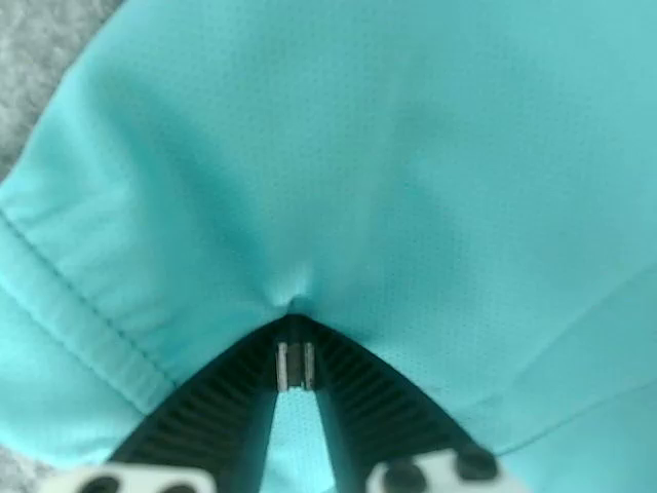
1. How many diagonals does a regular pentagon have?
A regular pentagon has five diagonals.
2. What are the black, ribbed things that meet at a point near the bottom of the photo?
They are the fingers of a gripper.
3. distance camera the spot at (583, 300)
[mm] Roughly is fine. Digits only.
136
4. What depth does the camera see the spot at (166, 354) at in mm? Roughly is fine. Digits only.
128
5. which is nearer, the teal shirt at pixel (411, 154) or the spot at (578, 356)
teal shirt at pixel (411, 154)
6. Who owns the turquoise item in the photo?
The photo can't show who owns it, so I can't tell.
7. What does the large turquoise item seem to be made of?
Finely textured fabric
